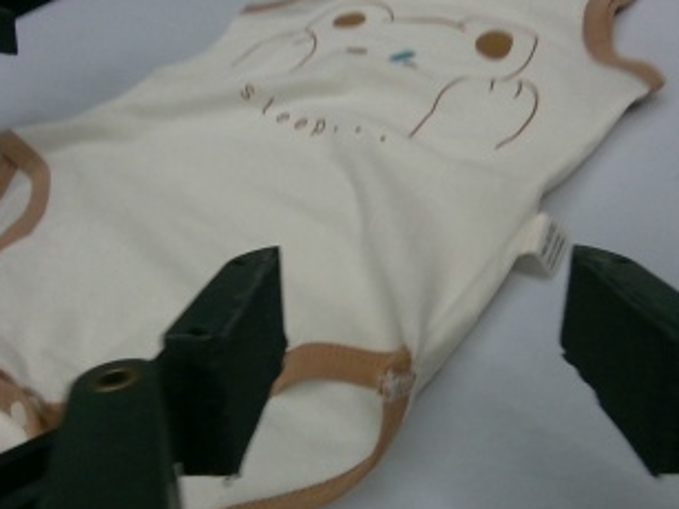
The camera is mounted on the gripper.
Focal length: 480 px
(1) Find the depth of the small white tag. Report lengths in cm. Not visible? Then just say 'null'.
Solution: 17.4 centimetres
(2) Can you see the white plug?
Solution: no
